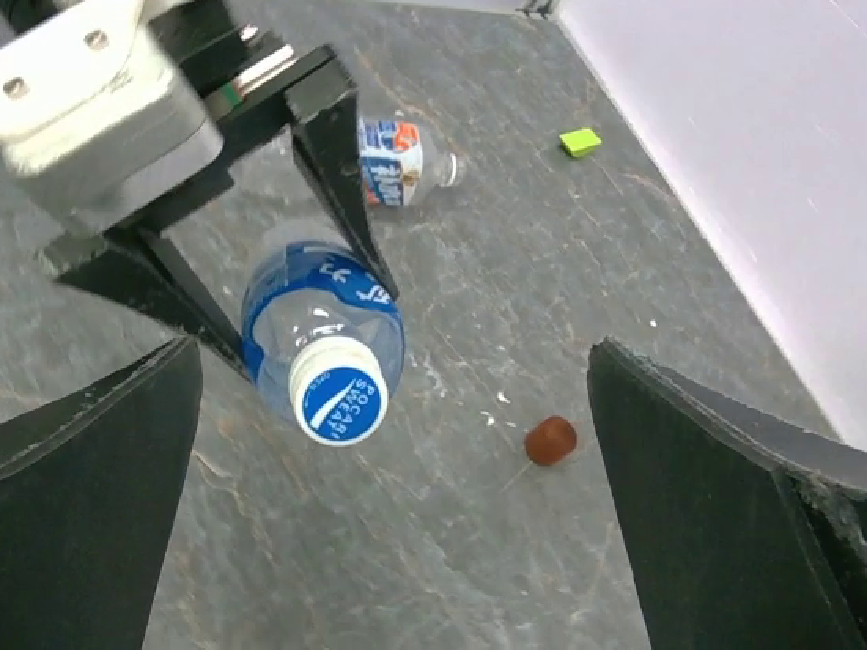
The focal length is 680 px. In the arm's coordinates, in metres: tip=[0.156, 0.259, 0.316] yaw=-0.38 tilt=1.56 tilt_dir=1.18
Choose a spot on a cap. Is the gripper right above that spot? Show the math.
Cap: pixel (337, 383)
Spot straight below the gripper: (204, 624)
Gap right in the image ≈ 0.003 m
Gap up in the image ≈ 0.023 m
Image right, in the arm's axes = (cos(yaw), sin(yaw)) = (cos(-0.38), sin(-0.38)) = (0.929, -0.371)
Image up, in the arm's axes = (-sin(yaw), cos(yaw)) = (0.371, 0.929)
Move = gap right * image right + gap up * image up = 0.003 * (0.929, -0.371) + 0.023 * (0.371, 0.929) = (0.011, 0.020) m
New position = tip + move = (0.156, 0.259) + (0.011, 0.020) = (0.167, 0.279) m
Length of the move = sqrt(0.011^2 + 0.020^2) = 0.023 m
Lined up (within 0.02 m)? 0.023 >= 0.02, so no
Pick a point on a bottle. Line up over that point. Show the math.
Bottle: pixel (323, 328)
Spot straight below the gripper: (204, 624)
Gap right in the image ≈ 0.001 m
Gap up in the image ≈ 0.053 m
Image right, in the arm's axes = (cos(yaw), sin(yaw)) = (cos(-0.38), sin(-0.38)) = (0.929, -0.371)
Image up, in the arm's axes = (-sin(yaw), cos(yaw)) = (0.371, 0.929)
Move = gap right * image right + gap up * image up = 0.001 * (0.929, -0.371) + 0.053 * (0.371, 0.929) = (0.021, 0.049) m
New position = tip + move = (0.156, 0.259) + (0.021, 0.049) = (0.177, 0.308) m
Length of the move = sqrt(0.021^2 + 0.049^2) = 0.053 m
Lined up before moving (within 0.02 m)? 0.053 >= 0.02, so no
